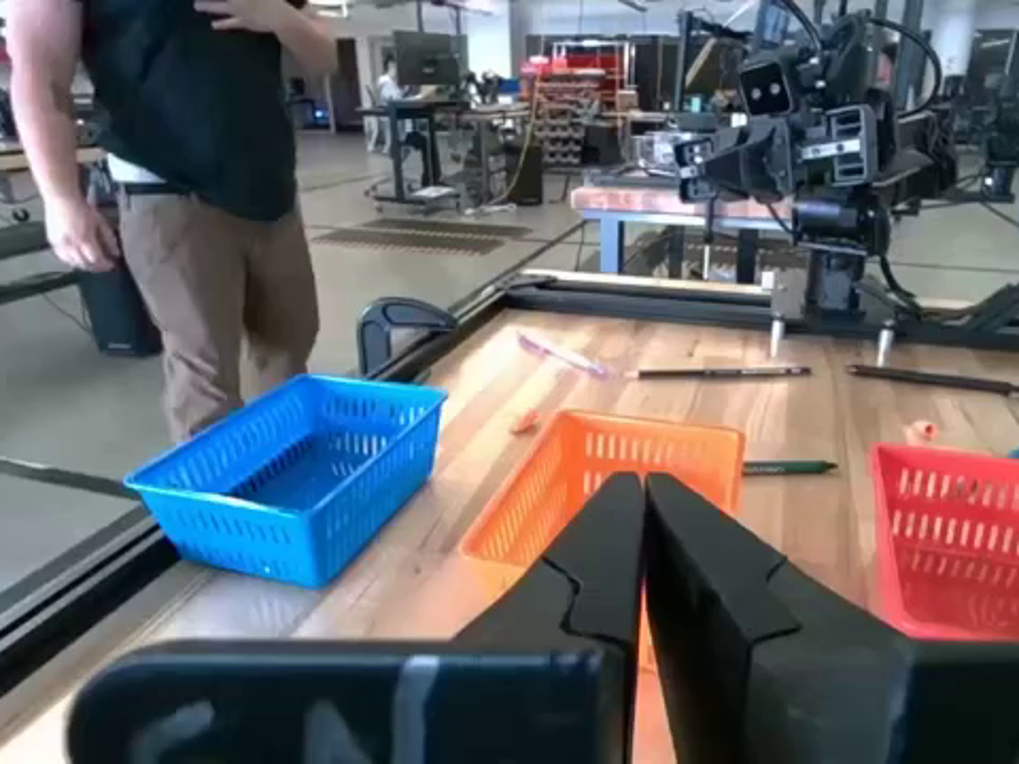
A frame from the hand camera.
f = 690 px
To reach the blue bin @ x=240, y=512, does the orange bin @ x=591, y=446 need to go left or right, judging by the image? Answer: left
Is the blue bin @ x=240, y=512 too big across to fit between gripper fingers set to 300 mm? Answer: No
